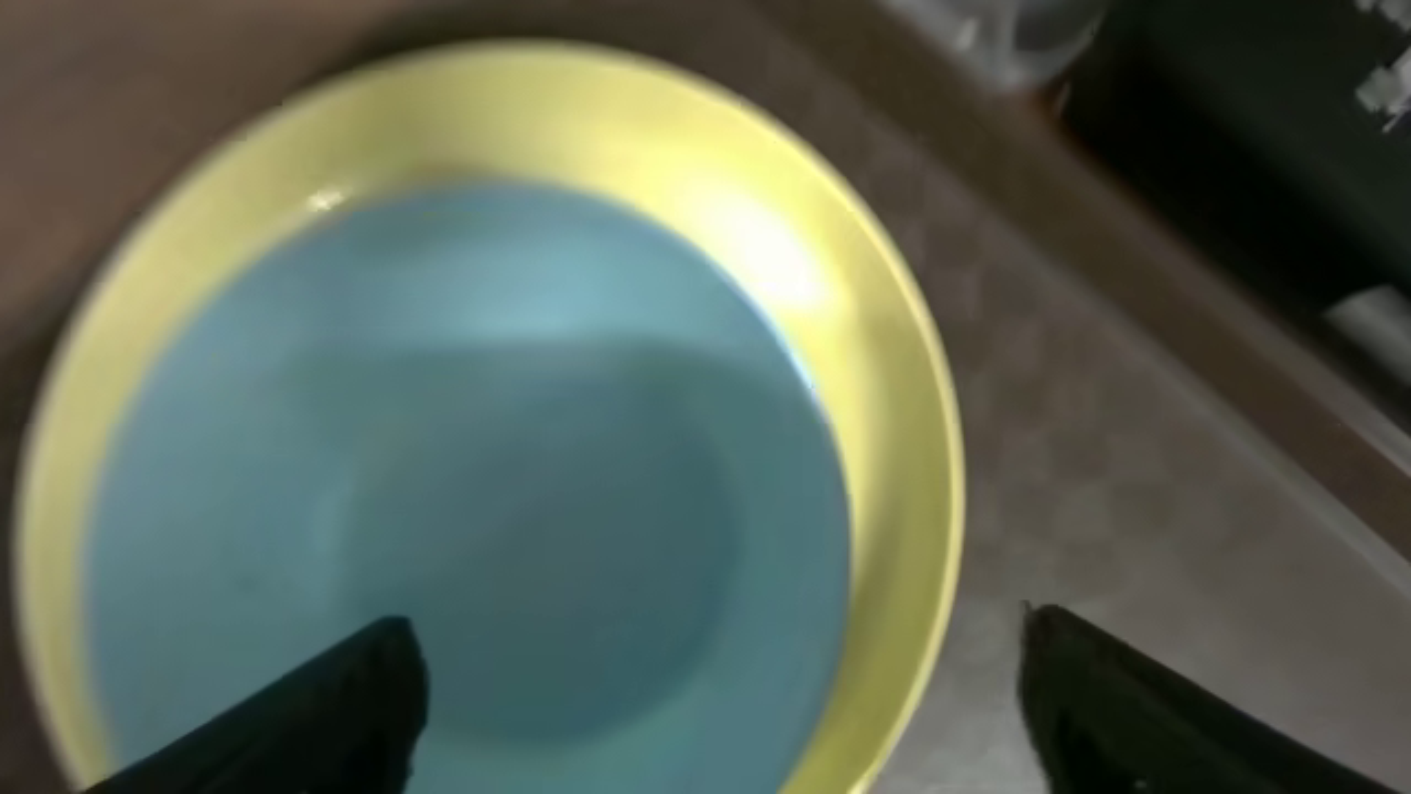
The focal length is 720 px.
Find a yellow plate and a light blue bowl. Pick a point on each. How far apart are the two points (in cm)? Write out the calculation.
Yellow plate: at (894, 309), depth ~ 15.2 cm
Light blue bowl: at (464, 464), depth ~ 16.5 cm
Gap across the image ~ 10.2 cm
Depth gap = 16.5 - 15.2 = 1.3 cm
Distance = sqrt(gap across the image**2 + depth gap**2) = sqrt(10.2**2 + 1.3**2) = 10.3 cm
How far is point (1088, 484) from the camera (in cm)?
16.1
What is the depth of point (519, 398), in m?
0.168
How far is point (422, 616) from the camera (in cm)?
15.8
